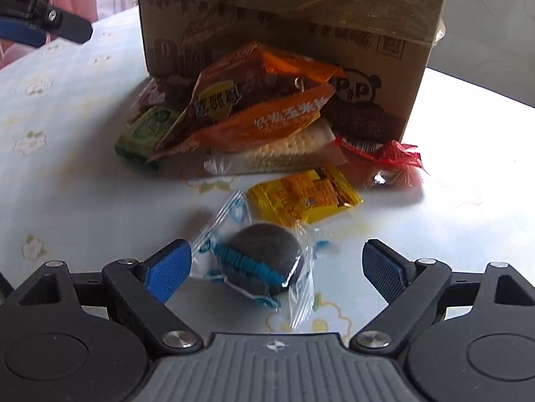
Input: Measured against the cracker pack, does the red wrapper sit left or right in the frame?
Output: right
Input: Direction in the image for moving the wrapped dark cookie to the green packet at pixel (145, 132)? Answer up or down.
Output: up
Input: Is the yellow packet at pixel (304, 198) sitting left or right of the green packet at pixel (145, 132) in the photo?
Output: right
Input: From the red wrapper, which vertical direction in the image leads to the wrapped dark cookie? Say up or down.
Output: down
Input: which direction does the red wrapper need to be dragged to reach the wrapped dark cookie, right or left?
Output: left
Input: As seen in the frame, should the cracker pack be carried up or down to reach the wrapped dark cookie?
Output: down
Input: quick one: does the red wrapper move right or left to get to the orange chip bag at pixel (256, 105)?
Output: left
